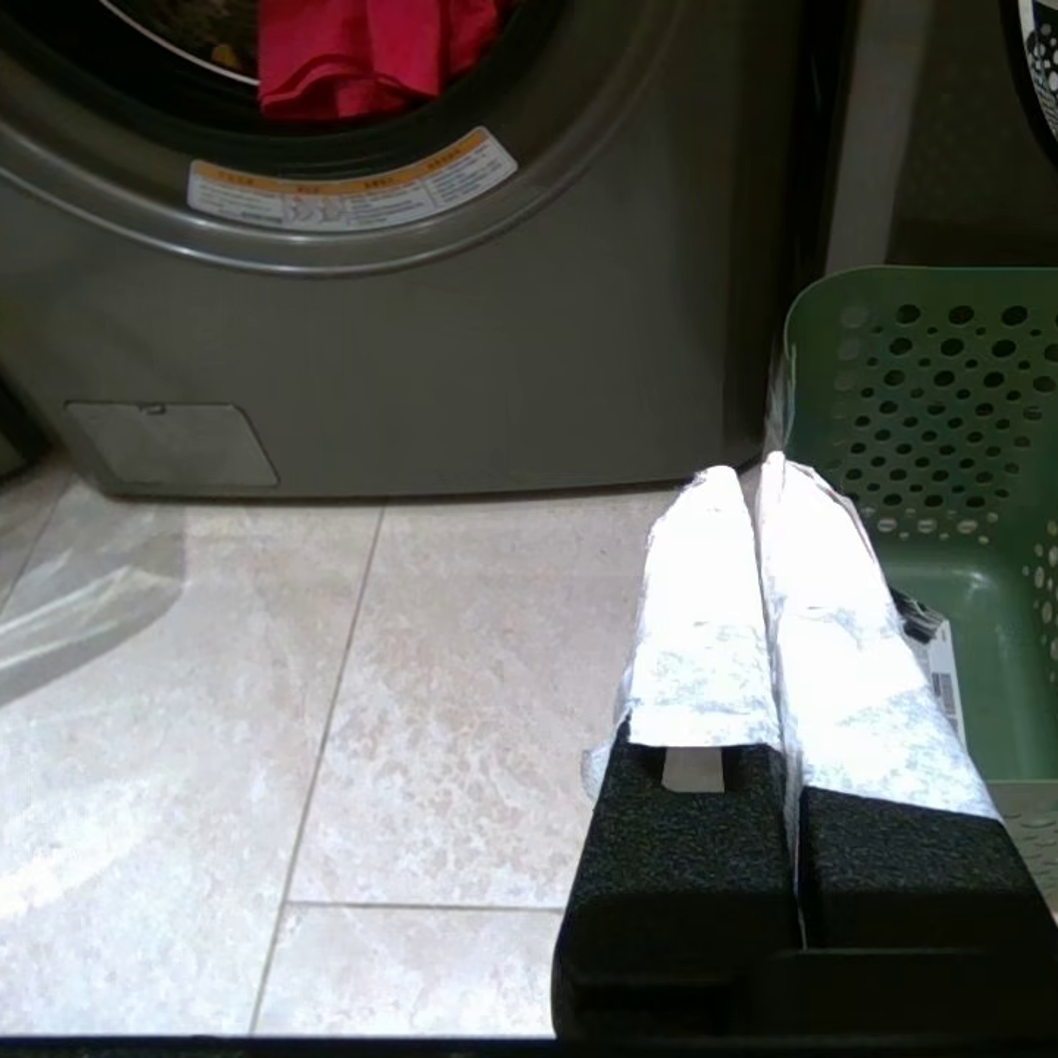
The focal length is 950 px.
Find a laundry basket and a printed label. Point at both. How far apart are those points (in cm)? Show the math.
Laundry basket: at (1011, 398), depth ≈ 74.8 cm
Printed label: at (384, 200), depth ≈ 70.4 cm
Offset across the image ≈ 50.1 cm
Depth offset = 74.8 - 70.4 = 4.4 cm
Total distance = √(offset across the image² + depth offset²) = √(50.1² + 4.4²) = 50.3 cm
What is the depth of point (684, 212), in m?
0.699
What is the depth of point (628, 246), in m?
0.719
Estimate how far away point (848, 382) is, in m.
0.739
